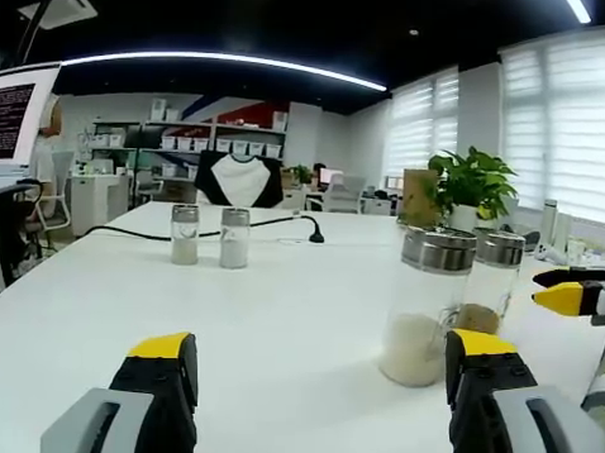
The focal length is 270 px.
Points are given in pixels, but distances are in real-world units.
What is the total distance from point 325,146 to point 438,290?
5.51m

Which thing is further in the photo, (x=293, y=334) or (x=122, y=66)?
(x=122, y=66)

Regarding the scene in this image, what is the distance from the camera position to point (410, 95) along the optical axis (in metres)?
3.55

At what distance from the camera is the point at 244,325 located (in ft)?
0.81

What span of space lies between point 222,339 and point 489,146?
297.1 centimetres

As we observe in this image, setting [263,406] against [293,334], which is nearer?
[263,406]

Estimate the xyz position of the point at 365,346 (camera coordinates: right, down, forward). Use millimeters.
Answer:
(57, 113, 228)

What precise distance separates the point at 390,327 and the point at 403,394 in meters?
0.06

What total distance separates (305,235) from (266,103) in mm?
4989

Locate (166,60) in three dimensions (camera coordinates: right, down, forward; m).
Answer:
(-2.406, -2.798, 3.491)

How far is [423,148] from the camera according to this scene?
10.925 ft

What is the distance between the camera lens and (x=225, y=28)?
2.63 m

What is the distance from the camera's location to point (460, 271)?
0.495 ft

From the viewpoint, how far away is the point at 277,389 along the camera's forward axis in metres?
0.17

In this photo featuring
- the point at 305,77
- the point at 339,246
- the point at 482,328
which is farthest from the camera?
the point at 305,77

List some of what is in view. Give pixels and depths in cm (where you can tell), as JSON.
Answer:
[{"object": "white table", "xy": [290, 297], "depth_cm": 32.3}, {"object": "open laptop", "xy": [5, 120]}, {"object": "potted plant", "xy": [474, 184], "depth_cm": 81.1}, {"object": "black cable", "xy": [317, 235]}]

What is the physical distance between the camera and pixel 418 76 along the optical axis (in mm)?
3237

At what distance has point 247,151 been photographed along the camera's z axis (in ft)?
15.98
